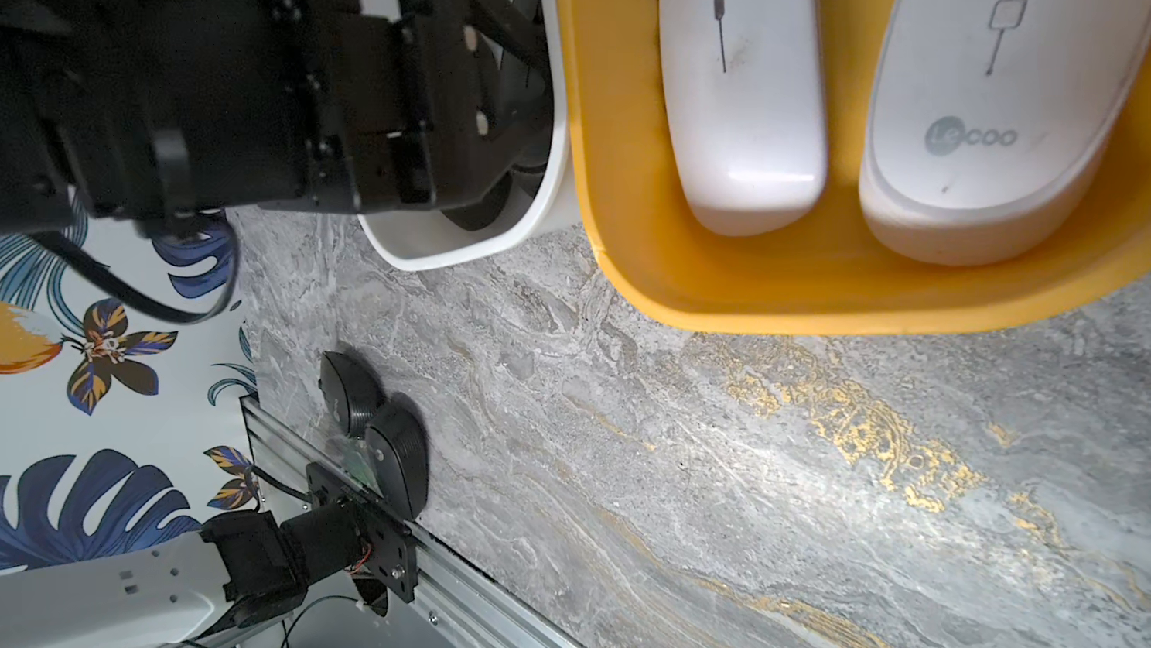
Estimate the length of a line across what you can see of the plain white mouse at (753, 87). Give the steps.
Actual size ≈ 5.4 cm
Opposite edges: (664, 94), (824, 83)
Size in pixels = √((824 - 664)² + (94 - 83)²) = 160 px
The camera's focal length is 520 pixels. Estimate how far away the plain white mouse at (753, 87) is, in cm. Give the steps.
Distance from the camera = focal length · actual size / size in pixels = 520 · 5.4 / 160 = 17.6 cm
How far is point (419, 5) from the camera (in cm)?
15.2
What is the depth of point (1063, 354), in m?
0.163
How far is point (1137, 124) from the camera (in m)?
0.132
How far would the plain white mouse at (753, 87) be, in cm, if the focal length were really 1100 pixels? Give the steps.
Distance from the camera = focal length · actual size / size in pixels = 1100 · 5.4 / 160 = 37.1 cm
